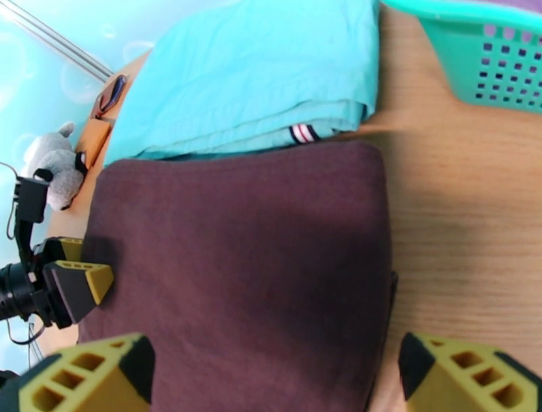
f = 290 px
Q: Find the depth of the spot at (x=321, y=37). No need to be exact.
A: 8 inches
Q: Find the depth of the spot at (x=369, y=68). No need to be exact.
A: 6 inches
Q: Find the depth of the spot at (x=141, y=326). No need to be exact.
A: 8 inches
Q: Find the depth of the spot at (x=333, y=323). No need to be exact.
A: 5 inches
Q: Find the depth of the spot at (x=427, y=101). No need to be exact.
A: 7 inches
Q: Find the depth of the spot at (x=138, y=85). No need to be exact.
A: 14 inches
